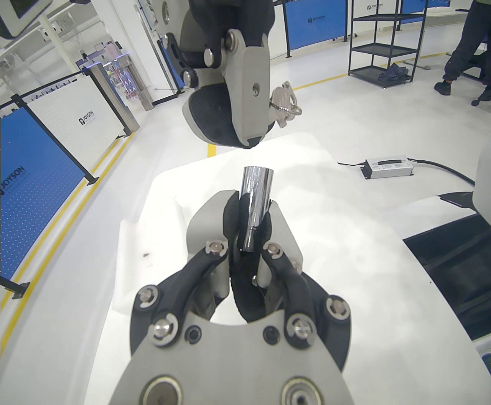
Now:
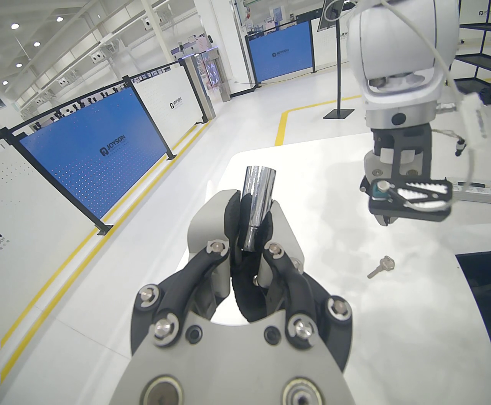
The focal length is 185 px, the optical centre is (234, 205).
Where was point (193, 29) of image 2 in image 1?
[101, 37]
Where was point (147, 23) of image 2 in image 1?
[45, 33]
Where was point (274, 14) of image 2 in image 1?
hidden
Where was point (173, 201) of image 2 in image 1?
[102, 235]
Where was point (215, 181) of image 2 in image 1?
[149, 201]
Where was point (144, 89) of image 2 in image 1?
[44, 106]
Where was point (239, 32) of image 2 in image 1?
[150, 37]
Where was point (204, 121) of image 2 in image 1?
[127, 134]
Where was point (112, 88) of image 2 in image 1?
[1, 111]
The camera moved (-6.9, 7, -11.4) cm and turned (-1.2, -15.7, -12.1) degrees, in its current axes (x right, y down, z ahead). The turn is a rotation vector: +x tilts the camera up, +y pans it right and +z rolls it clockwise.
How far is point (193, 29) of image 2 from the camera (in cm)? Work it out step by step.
Match in image 1: (101, 37)
Lens distortion: too large to triangulate
Depth ≈ 428.2 cm
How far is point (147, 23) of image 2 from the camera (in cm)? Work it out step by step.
Match in image 1: (45, 33)
Lens distortion: too large to triangulate
Depth ≈ 418.0 cm
